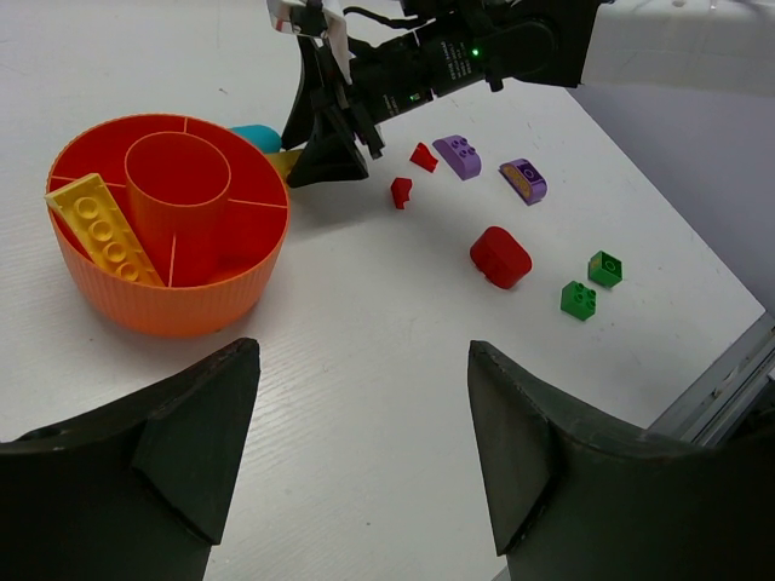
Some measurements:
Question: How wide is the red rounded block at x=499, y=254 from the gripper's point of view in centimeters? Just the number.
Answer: 5.9

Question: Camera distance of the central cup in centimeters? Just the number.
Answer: 32.3

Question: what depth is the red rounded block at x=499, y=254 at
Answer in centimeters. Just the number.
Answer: 49.1

